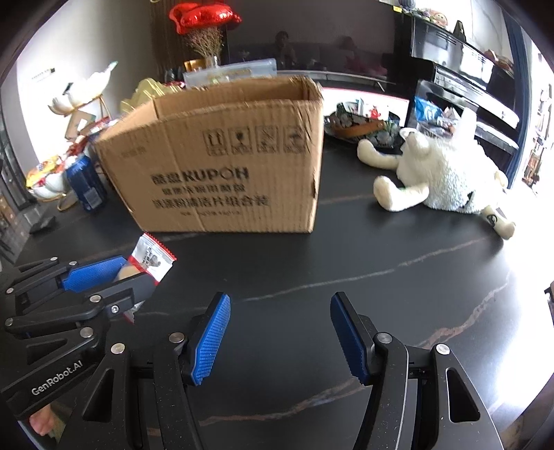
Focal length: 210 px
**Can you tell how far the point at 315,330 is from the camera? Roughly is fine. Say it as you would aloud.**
One hundred seventy-seven millimetres.

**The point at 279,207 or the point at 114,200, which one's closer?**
The point at 279,207.

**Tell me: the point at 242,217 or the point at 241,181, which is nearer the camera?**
The point at 241,181.

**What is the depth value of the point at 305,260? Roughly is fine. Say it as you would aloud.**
Two hundred twenty-six millimetres.

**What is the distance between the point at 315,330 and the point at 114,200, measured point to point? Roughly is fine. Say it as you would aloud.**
Four hundred thirteen millimetres.

